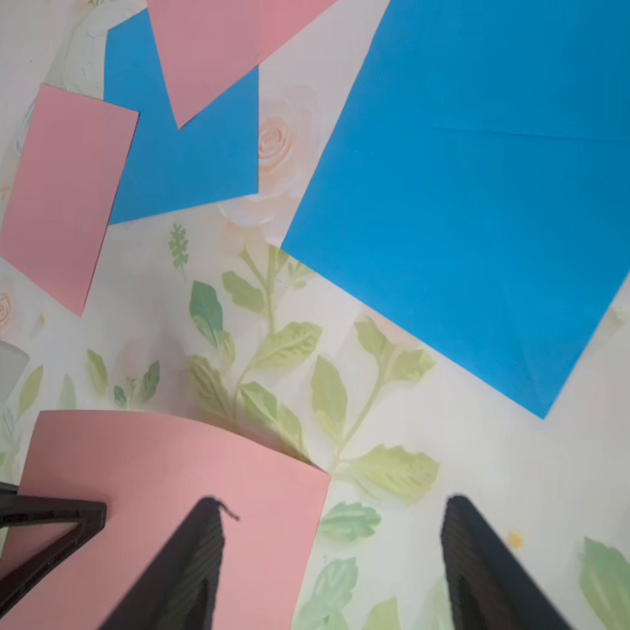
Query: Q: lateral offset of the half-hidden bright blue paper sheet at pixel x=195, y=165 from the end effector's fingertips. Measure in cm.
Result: Left 11.9 cm.
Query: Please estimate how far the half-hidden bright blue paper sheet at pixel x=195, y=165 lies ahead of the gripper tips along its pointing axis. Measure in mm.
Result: 285 mm.
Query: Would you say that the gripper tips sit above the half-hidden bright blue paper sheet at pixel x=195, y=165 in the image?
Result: No.
